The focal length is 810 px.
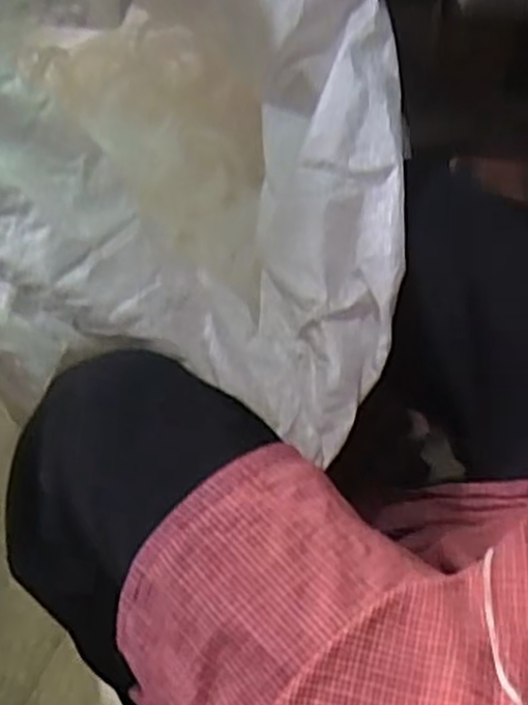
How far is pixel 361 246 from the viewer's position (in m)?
0.523

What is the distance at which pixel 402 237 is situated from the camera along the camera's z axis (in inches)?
19.82

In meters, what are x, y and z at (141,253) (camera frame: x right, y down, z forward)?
(-0.071, -0.057, 0.466)

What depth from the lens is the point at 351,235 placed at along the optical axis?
524mm

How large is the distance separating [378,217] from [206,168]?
0.505ft

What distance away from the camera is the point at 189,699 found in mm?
359

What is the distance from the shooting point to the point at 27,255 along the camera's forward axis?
17.79 inches

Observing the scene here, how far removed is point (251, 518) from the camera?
0.368 m

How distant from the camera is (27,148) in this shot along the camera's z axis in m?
0.447

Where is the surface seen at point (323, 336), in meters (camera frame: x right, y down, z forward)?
(0.037, -0.010, 0.511)

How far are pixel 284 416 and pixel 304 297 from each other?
0.081 meters

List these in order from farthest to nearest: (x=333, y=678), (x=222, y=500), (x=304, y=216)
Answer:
(x=304, y=216), (x=222, y=500), (x=333, y=678)

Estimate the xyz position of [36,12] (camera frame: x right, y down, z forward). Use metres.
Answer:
(-0.170, -0.252, 0.604)

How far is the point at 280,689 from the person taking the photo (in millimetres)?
332

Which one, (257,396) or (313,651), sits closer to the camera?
(313,651)

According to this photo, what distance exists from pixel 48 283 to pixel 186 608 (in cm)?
20.4

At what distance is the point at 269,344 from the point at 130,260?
3.89 inches

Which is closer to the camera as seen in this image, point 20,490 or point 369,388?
point 20,490

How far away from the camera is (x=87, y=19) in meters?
0.621

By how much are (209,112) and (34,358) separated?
0.261 m

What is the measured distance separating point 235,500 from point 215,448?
4.5cm

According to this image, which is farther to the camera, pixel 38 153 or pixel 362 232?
pixel 362 232

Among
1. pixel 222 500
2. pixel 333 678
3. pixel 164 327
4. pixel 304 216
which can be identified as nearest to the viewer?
pixel 333 678
